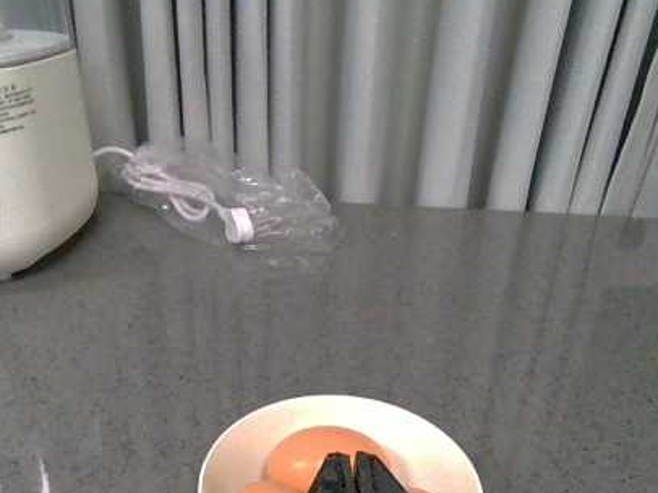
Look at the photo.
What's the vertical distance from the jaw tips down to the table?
Around 17 centimetres
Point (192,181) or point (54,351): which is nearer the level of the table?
Point (54,351)
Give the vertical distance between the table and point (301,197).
Around 4 centimetres
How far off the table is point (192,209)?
Around 2 centimetres
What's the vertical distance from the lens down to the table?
Around 24 centimetres
